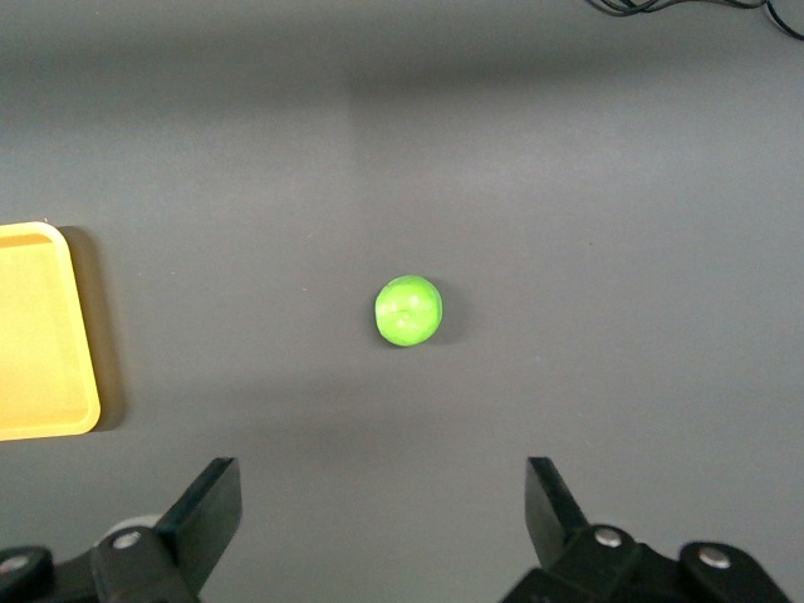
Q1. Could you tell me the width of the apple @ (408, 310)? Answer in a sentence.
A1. A grasp on the apple @ (408, 310) requires a jaw opening of about 7 cm.

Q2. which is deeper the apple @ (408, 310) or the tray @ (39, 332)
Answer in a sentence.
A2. Of the apple @ (408, 310) and the tray @ (39, 332), the camera is farther from the tray.

